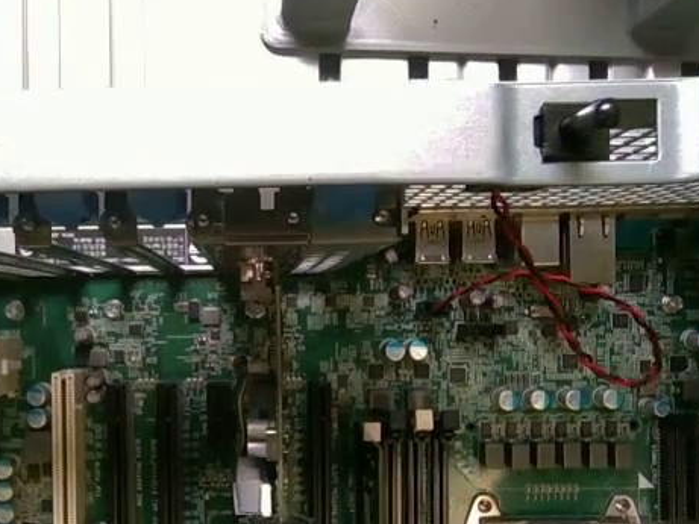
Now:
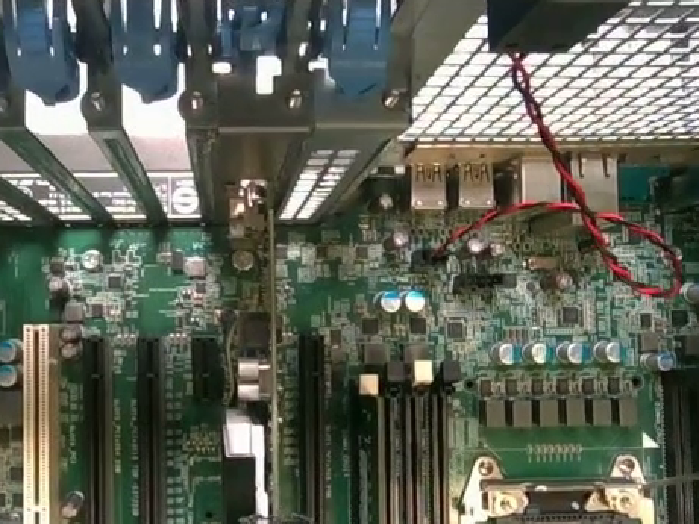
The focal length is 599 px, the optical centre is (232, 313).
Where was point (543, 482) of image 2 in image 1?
[540, 520]
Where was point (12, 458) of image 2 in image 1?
[43, 491]
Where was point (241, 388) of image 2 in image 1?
[250, 445]
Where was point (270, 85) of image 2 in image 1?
[272, 203]
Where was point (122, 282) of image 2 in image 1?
[142, 329]
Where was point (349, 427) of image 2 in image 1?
[354, 466]
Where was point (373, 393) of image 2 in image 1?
[376, 440]
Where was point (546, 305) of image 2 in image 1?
[547, 351]
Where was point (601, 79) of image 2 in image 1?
hidden
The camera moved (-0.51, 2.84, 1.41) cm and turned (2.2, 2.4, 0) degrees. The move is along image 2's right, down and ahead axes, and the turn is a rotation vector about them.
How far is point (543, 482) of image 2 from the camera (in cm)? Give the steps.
In image 1: (540, 520)
Lens distortion: small
Without the rotation = (540, 520) rotated by (-2.2, -2.4, 0) degrees = (513, 542)
Parallax in y = 542 - 482 = 60 px
Pixels from centre = 542 - 313 = 229 px
Depth = (focal length × move down - pixels from centre × move ahead) / parallax = (599 × 2.84 - 229 × 1.41) / 60 = (1701.16 - 322.89) / 60 = 1378.27 / 60 = 23.0 cm
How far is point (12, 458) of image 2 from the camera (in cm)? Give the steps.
In image 1: (43, 491)
Lens distortion: small
Without the rotation = (43, 491) rotated by (-2.2, -2.4, 0) degrees = (12, 519)
Parallax in y = 519 - 458 = 61 px
Pixels from centre = 519 - 313 = 206 px
Depth = (focal length × move down - pixels from centre × move ahead) / parallax = (599 × 2.84 - 206 × 1.41) / 61 = (1701.16 - 290.46) / 61 = 1410.7 / 61 = 23.1 cm
